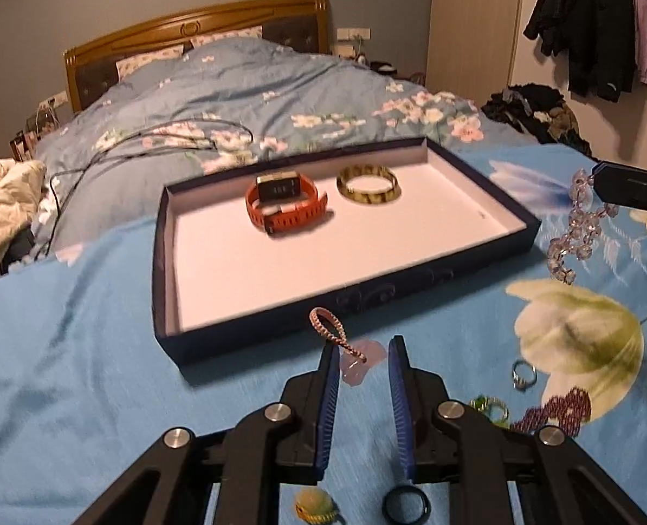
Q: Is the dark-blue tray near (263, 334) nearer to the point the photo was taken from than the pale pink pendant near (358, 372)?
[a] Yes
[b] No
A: b
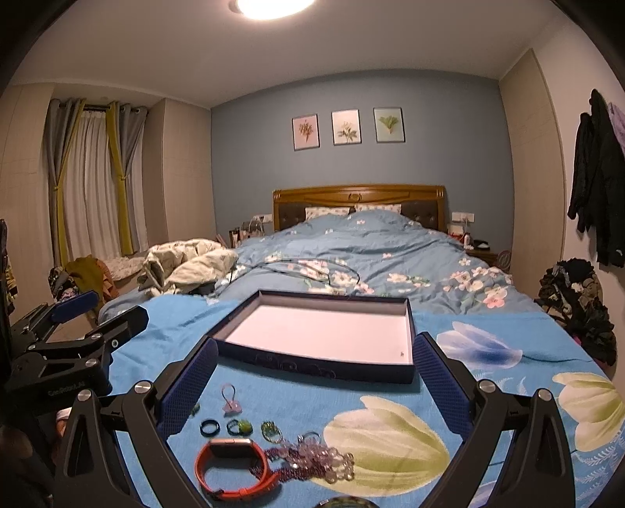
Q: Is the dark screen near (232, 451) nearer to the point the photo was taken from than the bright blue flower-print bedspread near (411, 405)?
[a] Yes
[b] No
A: a
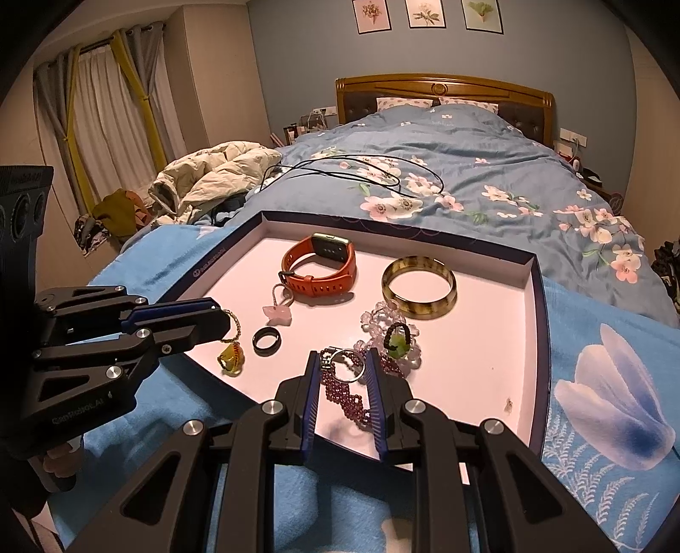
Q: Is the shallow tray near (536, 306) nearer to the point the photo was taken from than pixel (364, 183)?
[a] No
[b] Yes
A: b
